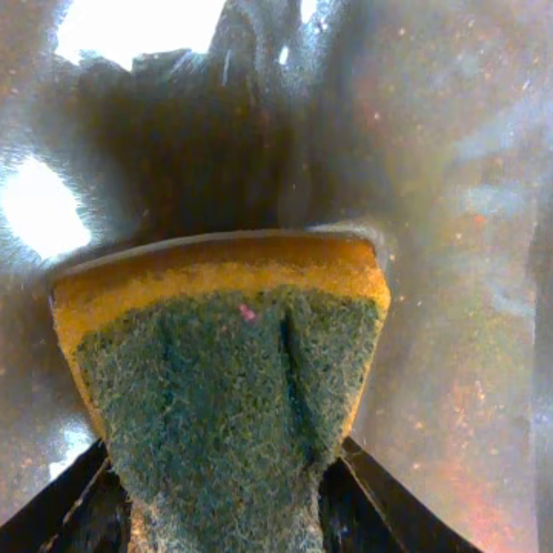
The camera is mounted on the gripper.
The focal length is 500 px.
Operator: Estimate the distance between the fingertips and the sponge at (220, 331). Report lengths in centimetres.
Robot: 3.7 cm
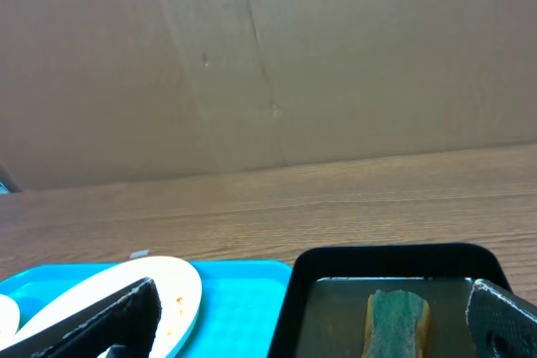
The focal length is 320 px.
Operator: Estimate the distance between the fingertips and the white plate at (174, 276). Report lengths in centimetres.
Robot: 32.8 cm
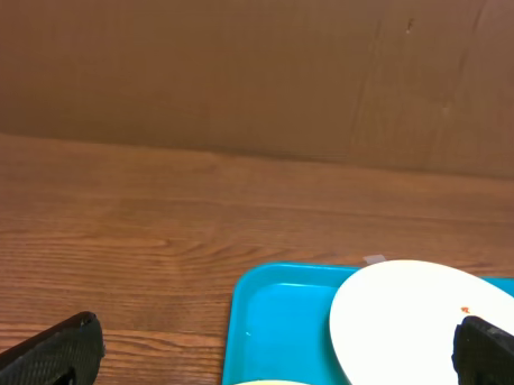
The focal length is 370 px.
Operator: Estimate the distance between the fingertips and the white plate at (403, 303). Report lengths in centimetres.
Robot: 27.0 cm
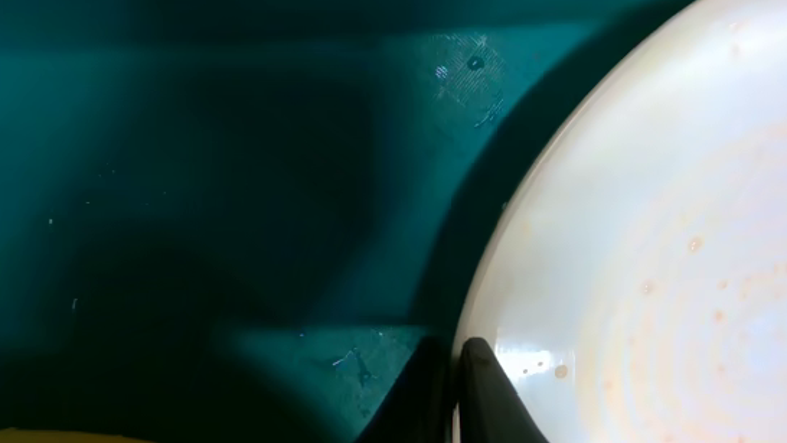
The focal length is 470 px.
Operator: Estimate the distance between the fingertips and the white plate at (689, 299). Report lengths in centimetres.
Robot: 6.2 cm
